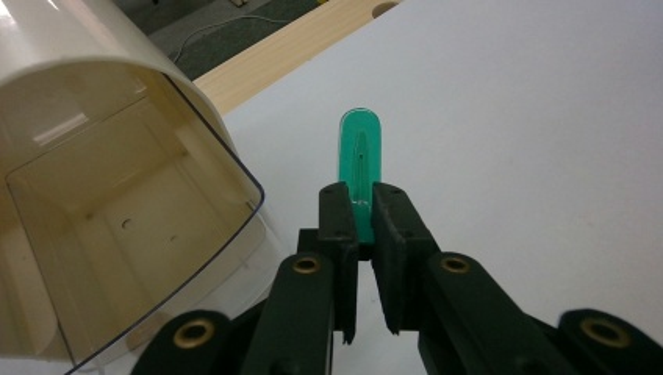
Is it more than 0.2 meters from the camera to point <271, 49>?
yes
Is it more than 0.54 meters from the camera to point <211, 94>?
no
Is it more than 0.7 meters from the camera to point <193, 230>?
no
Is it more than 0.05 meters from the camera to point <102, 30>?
yes
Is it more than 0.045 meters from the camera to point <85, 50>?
yes
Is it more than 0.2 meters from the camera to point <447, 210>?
yes
